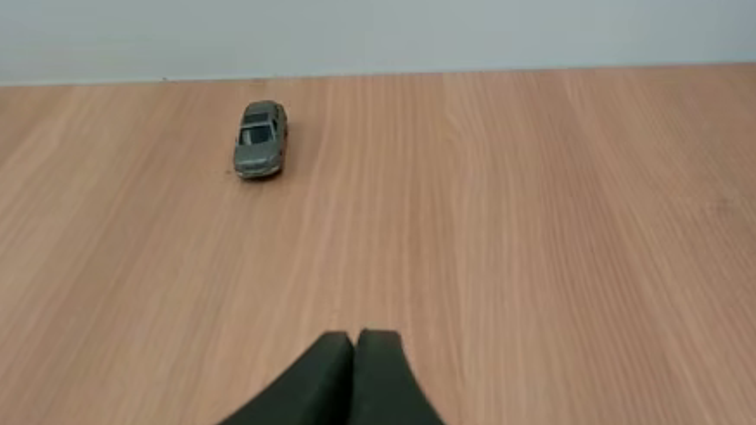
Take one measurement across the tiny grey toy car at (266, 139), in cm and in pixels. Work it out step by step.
Actual size ≈ 2.7 cm
Edge pixels: (237, 139), (286, 139)
Apparent size = 286 - 237 = 49 px
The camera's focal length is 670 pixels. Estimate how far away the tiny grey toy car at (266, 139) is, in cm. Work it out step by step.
Depth = focal length · actual size / apparent size = 670 · 2.7 / 49 = 36.9 cm
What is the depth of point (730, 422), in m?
0.246
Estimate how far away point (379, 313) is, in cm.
29.5
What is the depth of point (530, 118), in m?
0.430
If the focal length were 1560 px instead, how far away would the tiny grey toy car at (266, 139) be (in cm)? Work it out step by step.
Depth = focal length · actual size / apparent size = 1560 · 2.7 / 49 = 86.0 cm
